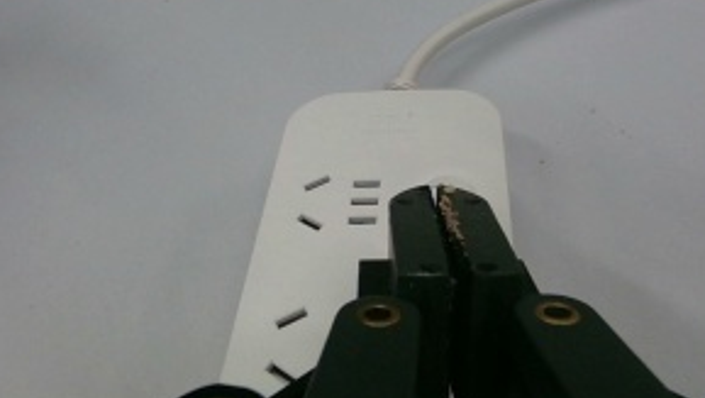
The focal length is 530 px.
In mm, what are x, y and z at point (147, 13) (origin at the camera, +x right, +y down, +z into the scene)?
(-106, -96, 286)

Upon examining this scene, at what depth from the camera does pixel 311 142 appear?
15.9 centimetres

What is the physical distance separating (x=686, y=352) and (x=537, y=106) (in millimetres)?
102

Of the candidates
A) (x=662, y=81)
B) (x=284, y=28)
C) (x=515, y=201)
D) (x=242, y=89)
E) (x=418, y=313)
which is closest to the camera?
(x=418, y=313)

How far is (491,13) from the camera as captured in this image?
0.709 feet

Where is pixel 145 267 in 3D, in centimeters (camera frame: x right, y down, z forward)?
(-6.7, 2.2, 17.7)

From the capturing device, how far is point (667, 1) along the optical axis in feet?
0.746

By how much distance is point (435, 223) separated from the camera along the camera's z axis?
0.089 metres

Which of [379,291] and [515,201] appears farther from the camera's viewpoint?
[515,201]

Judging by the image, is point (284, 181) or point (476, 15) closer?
point (284, 181)

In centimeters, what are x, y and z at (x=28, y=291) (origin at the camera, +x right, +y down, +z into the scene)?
(-10.5, 3.0, 17.8)

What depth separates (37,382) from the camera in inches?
6.13

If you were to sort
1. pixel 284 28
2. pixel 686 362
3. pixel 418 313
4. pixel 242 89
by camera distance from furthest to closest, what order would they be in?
pixel 284 28 → pixel 242 89 → pixel 686 362 → pixel 418 313

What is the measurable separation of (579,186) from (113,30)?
0.237 metres

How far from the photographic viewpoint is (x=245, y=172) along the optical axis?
19.9 centimetres

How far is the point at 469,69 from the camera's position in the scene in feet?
0.713

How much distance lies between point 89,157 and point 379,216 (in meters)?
0.138

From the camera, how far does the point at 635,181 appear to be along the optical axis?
16.8cm

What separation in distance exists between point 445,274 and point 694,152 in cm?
14.4

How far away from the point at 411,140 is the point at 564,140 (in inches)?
2.61

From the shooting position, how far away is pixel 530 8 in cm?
23.9

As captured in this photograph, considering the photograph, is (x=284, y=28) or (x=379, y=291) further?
(x=284, y=28)

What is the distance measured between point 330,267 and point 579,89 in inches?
5.14
